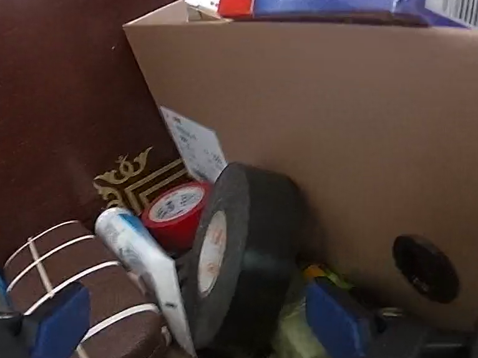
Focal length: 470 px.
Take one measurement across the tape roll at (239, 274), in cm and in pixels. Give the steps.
Real size ≈ 6.5 cm
Edges: (213, 347), (274, 172)
Size in pixels = sqrt((274 - 213)^2 + (347 - 172)^2) = 185 px
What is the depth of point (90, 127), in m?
0.294
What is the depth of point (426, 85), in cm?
9.3
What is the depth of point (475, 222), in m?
0.098
